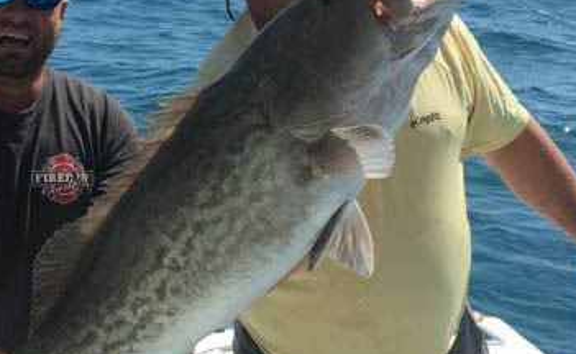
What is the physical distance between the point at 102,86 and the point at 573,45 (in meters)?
10.8

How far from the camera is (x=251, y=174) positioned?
2.57 meters

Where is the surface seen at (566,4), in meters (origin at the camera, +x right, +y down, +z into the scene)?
(8.03, -5.01, 26.85)

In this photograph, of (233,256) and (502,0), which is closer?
(233,256)

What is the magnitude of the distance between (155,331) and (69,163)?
83cm

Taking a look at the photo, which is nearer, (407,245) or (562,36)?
(407,245)

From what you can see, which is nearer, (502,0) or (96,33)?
(96,33)

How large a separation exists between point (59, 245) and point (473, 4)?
2414 centimetres

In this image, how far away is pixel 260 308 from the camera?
3328 mm

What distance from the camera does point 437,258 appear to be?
10.7 feet

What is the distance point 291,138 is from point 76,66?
46.7 feet

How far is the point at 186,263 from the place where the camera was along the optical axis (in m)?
2.59

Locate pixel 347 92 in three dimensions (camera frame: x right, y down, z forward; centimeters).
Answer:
(17, -24, 260)

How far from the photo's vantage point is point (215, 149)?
2.59 metres

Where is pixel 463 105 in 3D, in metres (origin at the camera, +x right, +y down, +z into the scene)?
(0.63, -0.26, 3.33)

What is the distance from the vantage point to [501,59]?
60.3 ft

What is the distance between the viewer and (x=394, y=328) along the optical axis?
320 cm

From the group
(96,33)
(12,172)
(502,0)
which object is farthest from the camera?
(502,0)

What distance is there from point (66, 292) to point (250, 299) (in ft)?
1.94

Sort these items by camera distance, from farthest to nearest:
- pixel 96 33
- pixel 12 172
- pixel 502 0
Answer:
pixel 502 0
pixel 96 33
pixel 12 172

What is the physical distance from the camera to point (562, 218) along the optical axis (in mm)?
3819

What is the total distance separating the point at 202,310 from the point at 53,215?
2.79 feet

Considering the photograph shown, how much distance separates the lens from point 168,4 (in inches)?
947
